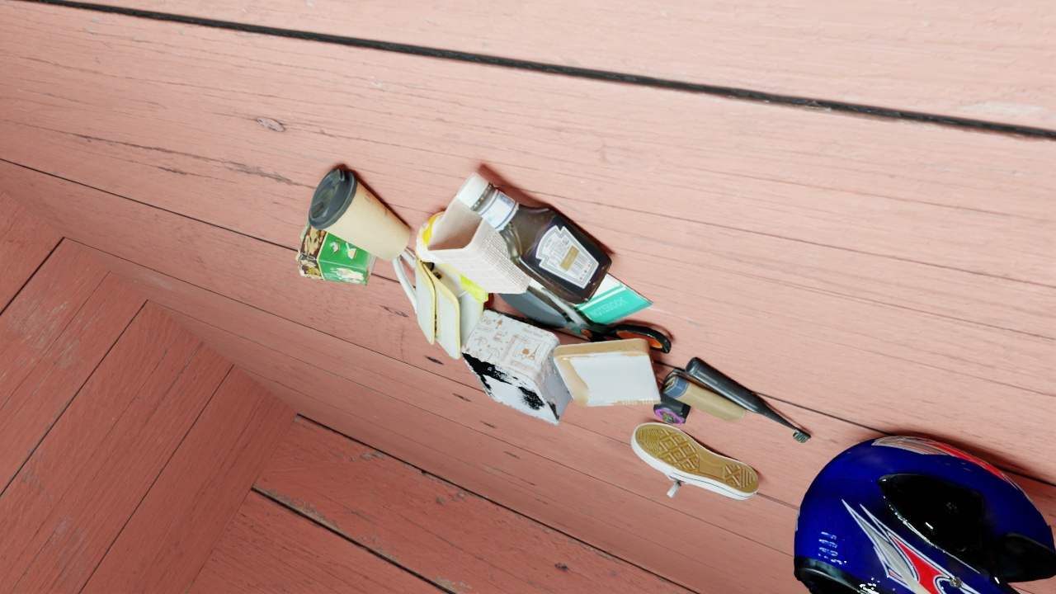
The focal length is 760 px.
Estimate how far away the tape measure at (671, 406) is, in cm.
121.5
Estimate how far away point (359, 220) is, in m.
1.02
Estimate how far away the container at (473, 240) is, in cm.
94.0
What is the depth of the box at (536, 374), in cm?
109.7
